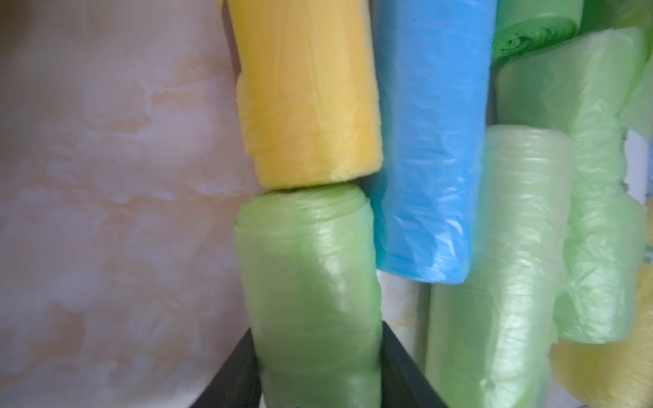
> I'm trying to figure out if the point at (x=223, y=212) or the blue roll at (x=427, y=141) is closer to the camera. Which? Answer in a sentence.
Between the blue roll at (x=427, y=141) and the point at (x=223, y=212), the nearer to the camera turns out to be the blue roll at (x=427, y=141).
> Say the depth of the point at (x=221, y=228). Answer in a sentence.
Looking through the camera, the point at (x=221, y=228) is about 9.4cm away.
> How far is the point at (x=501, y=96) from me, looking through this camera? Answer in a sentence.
The point at (x=501, y=96) sits 11.7cm from the camera.
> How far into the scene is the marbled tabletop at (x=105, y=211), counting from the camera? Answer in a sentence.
In camera coordinates, the marbled tabletop at (x=105, y=211) has a depth of 8.2cm.
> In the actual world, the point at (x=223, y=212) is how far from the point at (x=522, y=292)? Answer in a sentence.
The point at (x=223, y=212) and the point at (x=522, y=292) sit about 12.0cm from each other.
